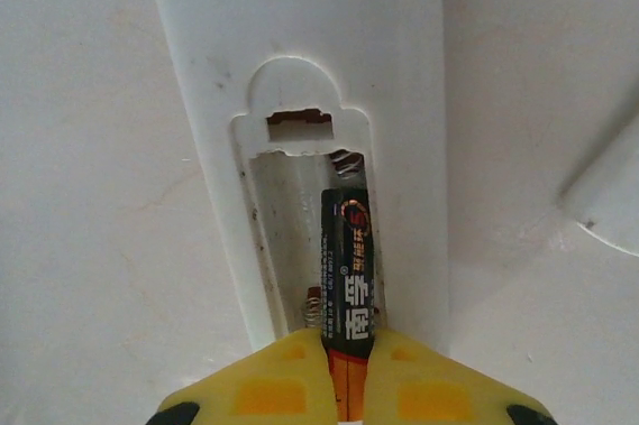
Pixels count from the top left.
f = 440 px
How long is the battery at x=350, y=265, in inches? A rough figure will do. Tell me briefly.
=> Measured along its longest side, the battery at x=350, y=265 is about 2in.
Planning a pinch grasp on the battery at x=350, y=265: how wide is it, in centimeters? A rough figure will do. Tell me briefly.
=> The battery at x=350, y=265 measures 1cm across.
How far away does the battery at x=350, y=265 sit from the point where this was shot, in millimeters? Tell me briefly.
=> The battery at x=350, y=265 is at a depth of 84mm.
